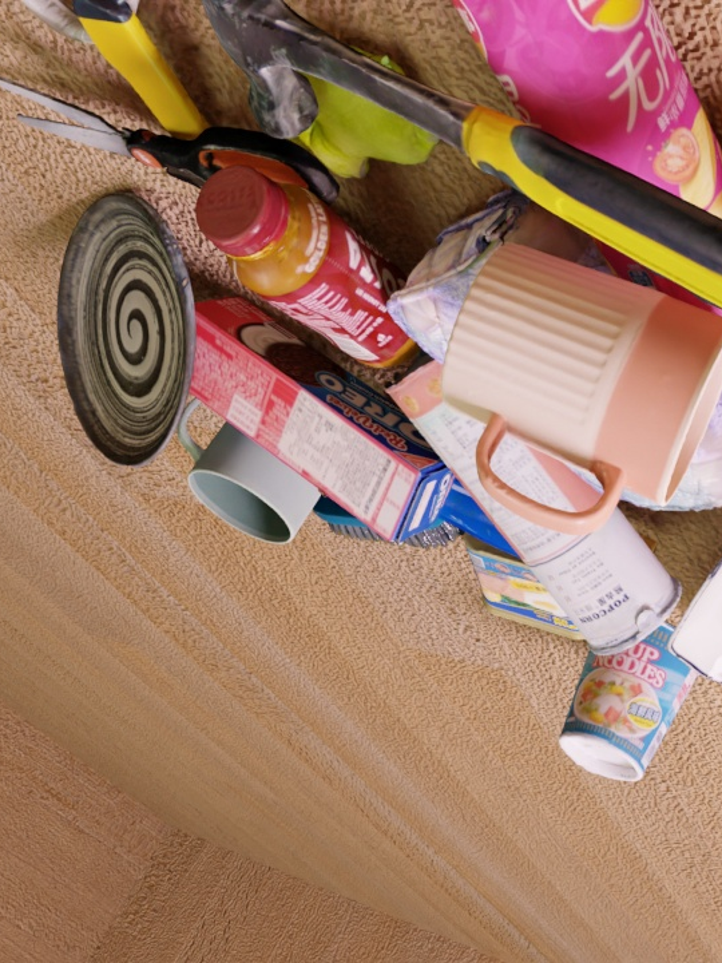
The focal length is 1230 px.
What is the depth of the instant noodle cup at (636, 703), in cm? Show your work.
Edges: (666, 624), (586, 770)
Actual size ≈ 13.2 cm
Size in the image = √((666 − 586)² + (770 − 624)²) = 166 px
Depth = focal length × actual size / size in the image = 1230 × 13.2 / 166 = 97.8 cm
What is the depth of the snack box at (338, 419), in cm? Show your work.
Edges: (194, 315), (445, 502)
Actual size ≈ 20.3 cm
Size in the image = √((445 − 194)² + (502 − 315)²) = 313 px
Depth = focal length × actual size / size in the image = 1230 × 20.3 / 313 = 79.8 cm
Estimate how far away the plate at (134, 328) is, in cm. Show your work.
Edges: (125, 191), (125, 466)
Actual size ≈ 18.1 cm
Size in the image = 466 − 191 = 275 px
Depth = focal length × actual size / size in the image = 1230 × 18.1 / 275 = 81.0 cm
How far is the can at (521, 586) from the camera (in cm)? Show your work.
Edges: (461, 536), (582, 637)
Actual size ≈ 11.7 cm
Size in the image = √((582 − 461)² + (637 − 536)²) = 158 px
Depth = focal length × actual size / size in the image = 1230 × 11.7 / 158 = 91.1 cm
